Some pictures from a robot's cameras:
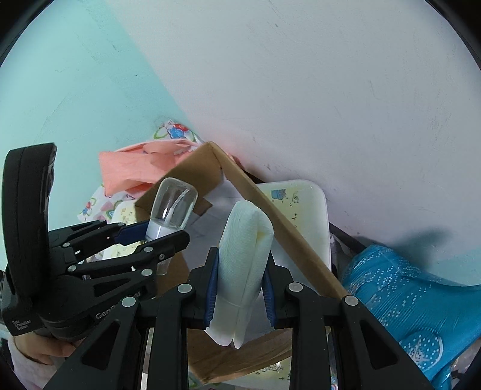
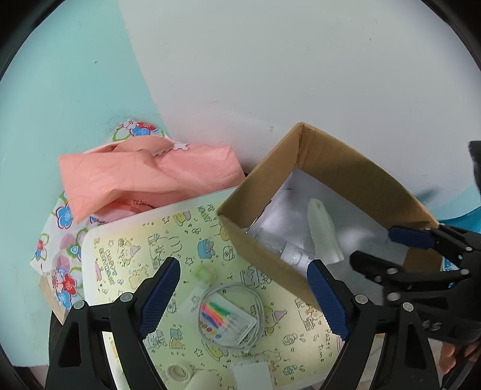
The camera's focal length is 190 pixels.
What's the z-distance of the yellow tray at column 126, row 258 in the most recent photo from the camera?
10.8 inches.
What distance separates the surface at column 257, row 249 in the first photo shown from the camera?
3.5 inches.
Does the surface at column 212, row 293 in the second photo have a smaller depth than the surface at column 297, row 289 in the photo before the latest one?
No.
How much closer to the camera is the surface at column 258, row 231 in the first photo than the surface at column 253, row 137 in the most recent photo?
9.7 inches.
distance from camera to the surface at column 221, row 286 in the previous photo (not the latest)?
3.6 inches.
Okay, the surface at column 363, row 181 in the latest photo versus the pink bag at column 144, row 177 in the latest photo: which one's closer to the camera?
The surface at column 363, row 181 in the latest photo.
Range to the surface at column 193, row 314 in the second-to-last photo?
2.4 inches.
